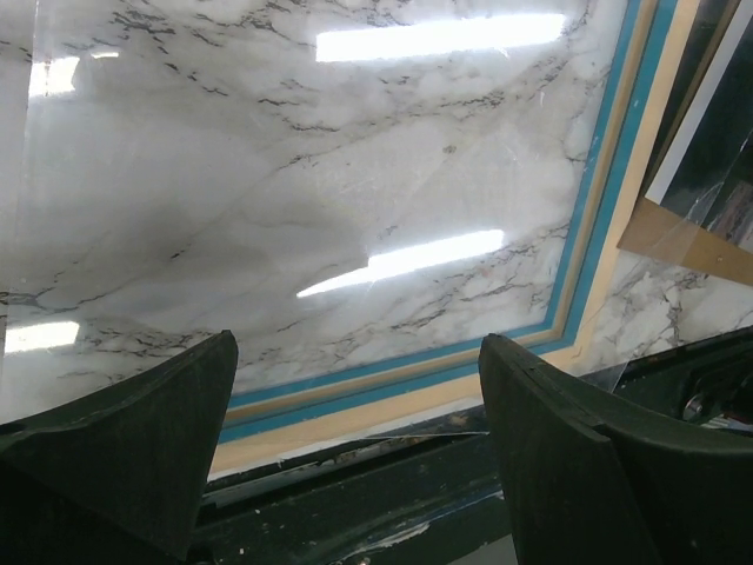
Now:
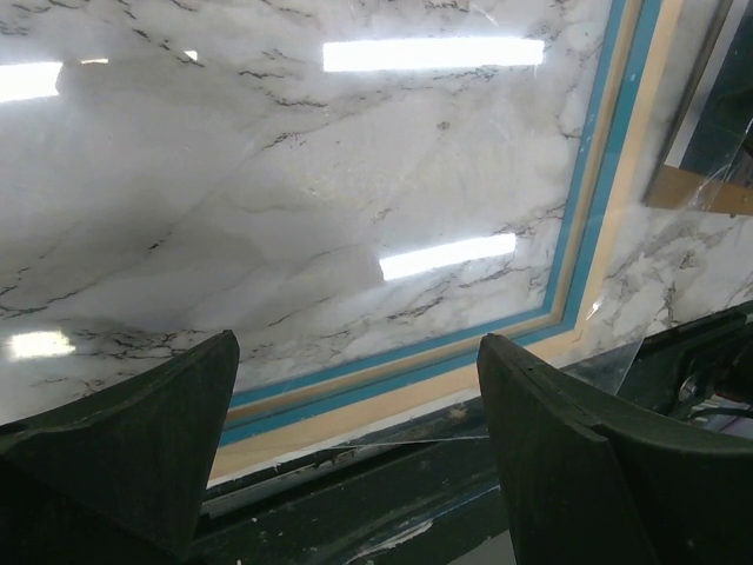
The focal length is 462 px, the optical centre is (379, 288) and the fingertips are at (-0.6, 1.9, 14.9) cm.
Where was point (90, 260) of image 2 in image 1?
[117, 267]
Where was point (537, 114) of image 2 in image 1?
[542, 139]
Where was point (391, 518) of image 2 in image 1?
[389, 518]
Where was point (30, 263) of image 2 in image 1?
[65, 267]
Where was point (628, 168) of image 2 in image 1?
[631, 191]
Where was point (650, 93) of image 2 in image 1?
[655, 119]
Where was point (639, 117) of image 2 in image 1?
[643, 142]
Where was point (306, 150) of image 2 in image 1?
[318, 170]
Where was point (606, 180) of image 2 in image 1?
[609, 202]
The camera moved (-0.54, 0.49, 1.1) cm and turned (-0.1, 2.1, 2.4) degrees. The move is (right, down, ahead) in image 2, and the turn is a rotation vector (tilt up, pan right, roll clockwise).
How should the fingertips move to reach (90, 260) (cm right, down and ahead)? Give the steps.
Match in image 1: (117, 267)
Lens distortion: small
Without the rotation = (117, 267) rotated by (0.1, -2.1, -2.4) degrees = (93, 277)
Parallax in y = 277 - 260 = 17 px
Pixels from centre = 277 - 288 = -11 px
Depth = (focal length * move down - pixels from centre * move ahead) / parallax = (462 * 0.49 - (-11) * 1.1) / 17 = (226.38 - (-12.1)) / 17 = 238.48 / 17 = 14.0 cm
Right of the camera ≈ -8.9 cm
Down from the camera ≈ -0.8 cm
Offset = (right, down, depth) - fingertips = (-8.9, -0.8, 14.0) - (-0.6, 1.9, 14.9) = (-8.3, -2.7, -0.9) cm
If I closed now, would that point be between the fingertips? no
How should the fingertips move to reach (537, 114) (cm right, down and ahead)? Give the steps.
Match in image 1: (542, 139)
Lens distortion: small
Without the rotation = (542, 139) rotated by (0.1, -2.1, -2.4) degrees = (517, 134)
Parallax in x = 517 - 537 = -20 px
Pixels from centre = 517 - 379 = 138 px
Depth = (focal length * move right - pixels from centre * move ahead) / parallax = (462 * (-0.54) - 138 * 1.1) / (-20) = (-249.48 - 151.8) / (-20) = -401.28 / (-20) = 20.1 cm
Right of the camera = (x - centre x) * depth / focal length = (537 - 379) * 20.1 / 462 = 6.9 cm
Down from the camera = (y - centre y) * depth / focal length = (114 - 288) * 20.1 / 462 = -7.6 cm
Offset = (right, down, depth) - fingertips = (6.9, -7.6, 20.1) - (-0.6, 1.9, 14.9) = (7.5, -9.5, 5.2) cm
If I closed now, would that point be between the fingertips? no
